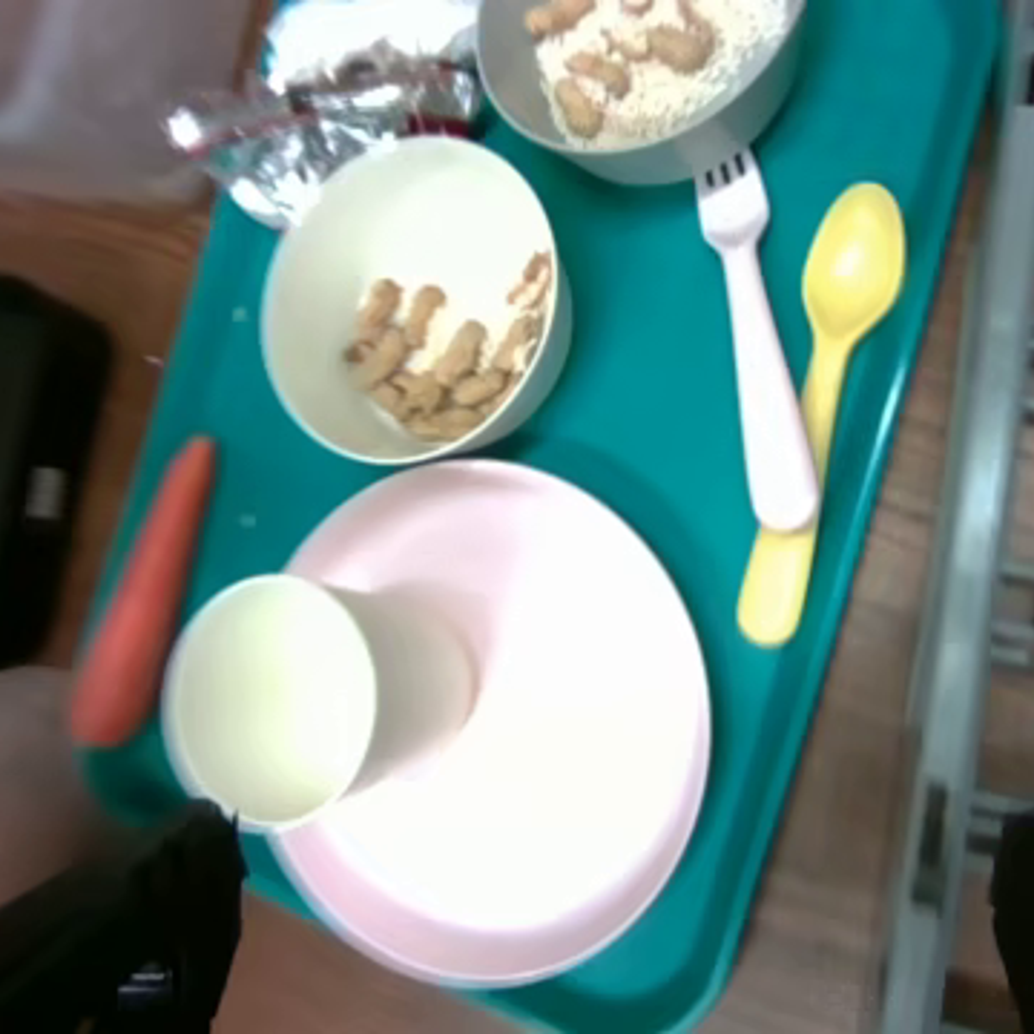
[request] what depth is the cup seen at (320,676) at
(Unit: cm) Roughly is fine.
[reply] 29 centimeters.
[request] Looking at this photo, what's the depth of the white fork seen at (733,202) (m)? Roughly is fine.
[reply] 0.34 meters.
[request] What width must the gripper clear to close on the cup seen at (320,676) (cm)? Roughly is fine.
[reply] 10 centimeters.
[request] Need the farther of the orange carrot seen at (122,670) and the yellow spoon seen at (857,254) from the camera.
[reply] The orange carrot.
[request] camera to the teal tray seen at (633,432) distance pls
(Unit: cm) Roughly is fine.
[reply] 35 centimeters.
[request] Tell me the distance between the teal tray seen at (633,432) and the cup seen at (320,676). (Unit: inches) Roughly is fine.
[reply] 6 inches.
